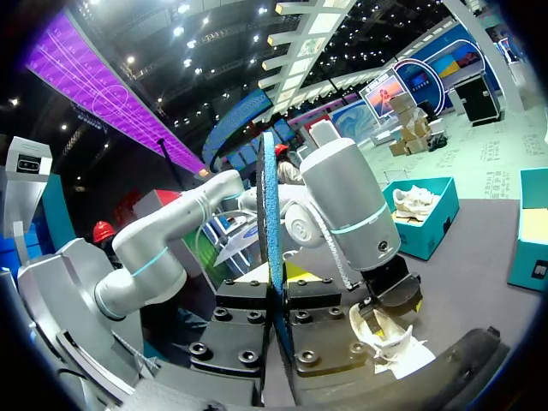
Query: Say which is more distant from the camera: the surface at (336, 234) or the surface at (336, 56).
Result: the surface at (336, 56)
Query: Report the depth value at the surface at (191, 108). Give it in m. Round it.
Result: 6.7m
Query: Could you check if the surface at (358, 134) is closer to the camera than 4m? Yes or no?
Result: no
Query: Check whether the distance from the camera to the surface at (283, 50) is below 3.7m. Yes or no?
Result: no
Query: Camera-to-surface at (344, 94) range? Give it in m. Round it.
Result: 7.8m
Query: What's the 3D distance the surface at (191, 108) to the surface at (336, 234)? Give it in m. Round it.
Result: 8.5m
